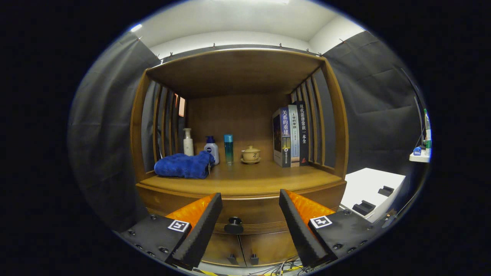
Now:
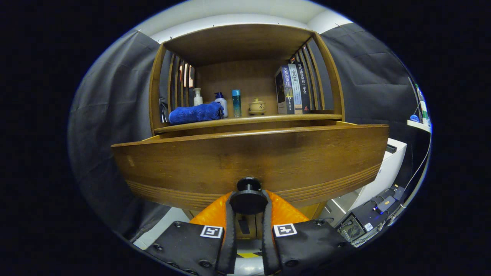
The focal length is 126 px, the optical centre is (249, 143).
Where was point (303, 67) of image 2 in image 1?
[306, 107]
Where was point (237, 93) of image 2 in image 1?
[229, 139]
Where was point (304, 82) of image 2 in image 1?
[305, 129]
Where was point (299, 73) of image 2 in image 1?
[299, 117]
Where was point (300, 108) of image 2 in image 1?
[297, 160]
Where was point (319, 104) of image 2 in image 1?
[319, 154]
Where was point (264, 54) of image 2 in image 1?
[263, 89]
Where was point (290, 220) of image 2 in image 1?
on the gripper
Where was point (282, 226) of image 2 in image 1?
on the gripper
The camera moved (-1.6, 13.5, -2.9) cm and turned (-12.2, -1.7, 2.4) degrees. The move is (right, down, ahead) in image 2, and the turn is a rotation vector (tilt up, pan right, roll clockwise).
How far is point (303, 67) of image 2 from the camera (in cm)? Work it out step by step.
Match in image 1: (306, 107)
Lens distortion: too large to triangulate
Estimated depth ~ 41.5 cm
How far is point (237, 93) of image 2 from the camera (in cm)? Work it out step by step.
Match in image 1: (229, 139)
Lens distortion: too large to triangulate
Estimated depth ~ 54.3 cm
